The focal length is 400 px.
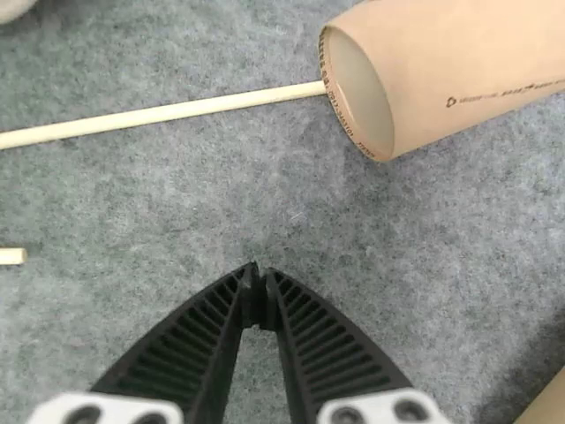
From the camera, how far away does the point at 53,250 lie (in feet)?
0.46

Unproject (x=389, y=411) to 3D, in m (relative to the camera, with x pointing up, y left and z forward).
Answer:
(-0.036, -0.018, 0.072)

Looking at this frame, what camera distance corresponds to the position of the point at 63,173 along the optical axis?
147 millimetres

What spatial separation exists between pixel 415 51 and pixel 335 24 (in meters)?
0.03

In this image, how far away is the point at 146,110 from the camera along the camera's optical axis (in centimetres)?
15.6

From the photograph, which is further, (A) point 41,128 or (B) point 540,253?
(B) point 540,253

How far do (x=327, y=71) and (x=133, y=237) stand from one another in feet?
0.33

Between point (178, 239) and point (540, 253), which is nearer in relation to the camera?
point (178, 239)

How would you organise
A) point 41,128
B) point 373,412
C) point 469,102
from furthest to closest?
1. point 41,128
2. point 469,102
3. point 373,412

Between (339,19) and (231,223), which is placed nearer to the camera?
(339,19)

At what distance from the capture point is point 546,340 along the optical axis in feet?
0.55

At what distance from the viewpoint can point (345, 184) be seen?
16.5cm

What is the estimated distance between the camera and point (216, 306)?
0.369ft

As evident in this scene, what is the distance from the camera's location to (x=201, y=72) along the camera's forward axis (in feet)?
0.54

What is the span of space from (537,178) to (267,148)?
125 mm

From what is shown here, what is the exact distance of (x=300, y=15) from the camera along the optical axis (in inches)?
6.99

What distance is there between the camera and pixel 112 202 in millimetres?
148

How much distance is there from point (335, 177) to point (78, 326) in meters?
0.11

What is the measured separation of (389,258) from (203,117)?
9.5 centimetres

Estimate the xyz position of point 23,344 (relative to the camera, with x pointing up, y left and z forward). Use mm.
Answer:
(-44, 90, 134)

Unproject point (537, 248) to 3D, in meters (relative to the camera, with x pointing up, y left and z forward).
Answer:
(-0.016, -0.109, 0.177)

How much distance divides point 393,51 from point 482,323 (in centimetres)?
11.5

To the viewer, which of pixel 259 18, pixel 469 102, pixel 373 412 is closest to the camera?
pixel 373 412
